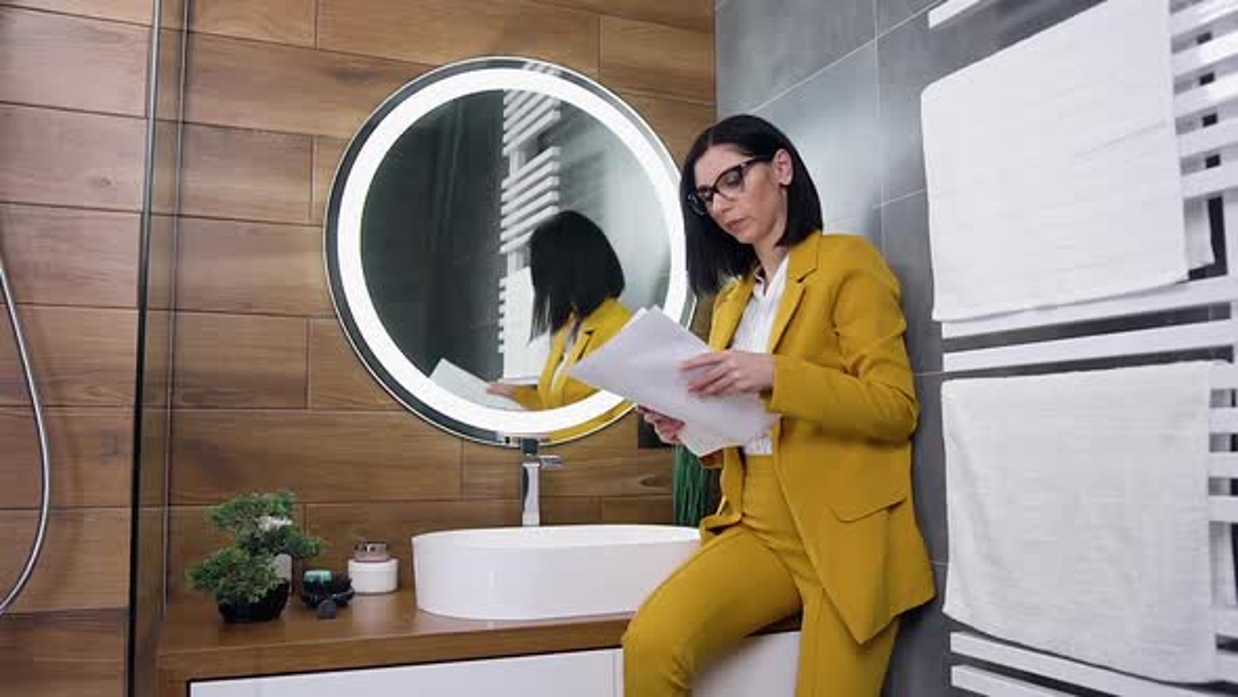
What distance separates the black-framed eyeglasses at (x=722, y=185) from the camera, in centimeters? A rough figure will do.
239
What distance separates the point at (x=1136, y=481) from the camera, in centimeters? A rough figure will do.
190
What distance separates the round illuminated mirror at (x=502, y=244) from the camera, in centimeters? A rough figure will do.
280
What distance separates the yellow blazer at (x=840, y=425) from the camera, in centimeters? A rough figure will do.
216
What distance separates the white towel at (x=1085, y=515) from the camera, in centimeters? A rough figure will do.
196
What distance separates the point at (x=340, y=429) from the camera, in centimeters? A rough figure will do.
263
